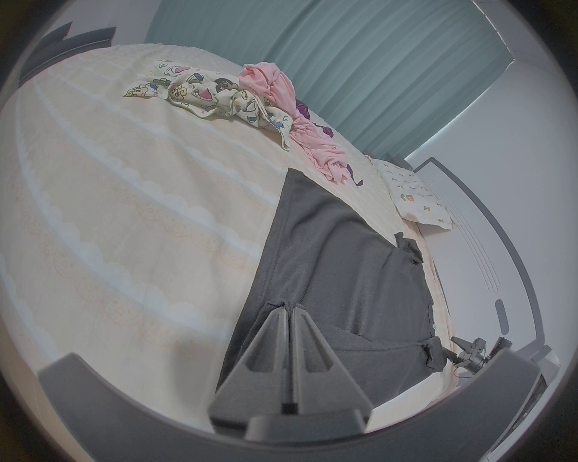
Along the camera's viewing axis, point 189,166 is 0.15 m out.
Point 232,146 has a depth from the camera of 0.21 m.
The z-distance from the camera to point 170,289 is 0.09 m.
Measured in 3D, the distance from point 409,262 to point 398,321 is 0.25 m.
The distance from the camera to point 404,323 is 0.23 m.
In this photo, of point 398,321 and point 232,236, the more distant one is point 398,321.
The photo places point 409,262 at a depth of 0.39 m.
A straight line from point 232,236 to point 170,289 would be 0.07 m long.
